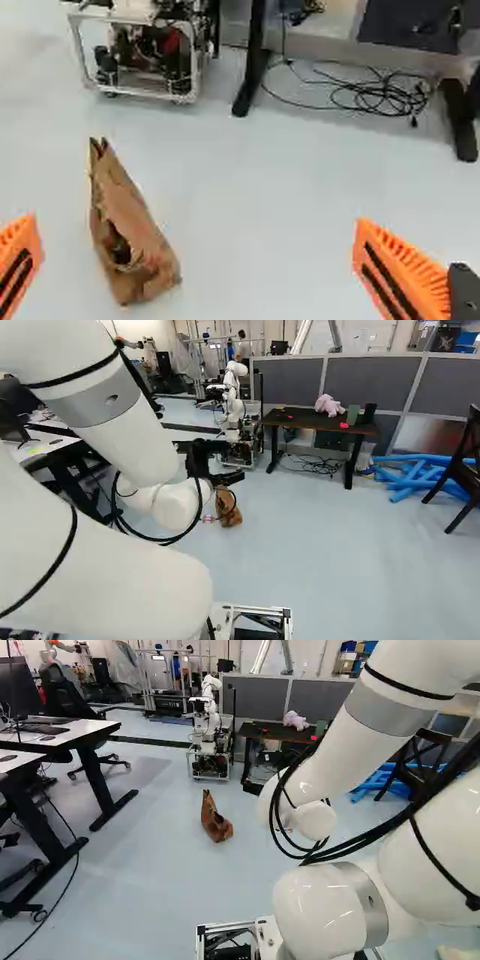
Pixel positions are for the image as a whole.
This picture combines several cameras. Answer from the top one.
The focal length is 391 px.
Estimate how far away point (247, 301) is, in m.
1.04
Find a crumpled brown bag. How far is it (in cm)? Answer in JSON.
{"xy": [129, 234], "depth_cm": 86.1}
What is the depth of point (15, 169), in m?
1.40
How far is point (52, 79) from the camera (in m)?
1.86
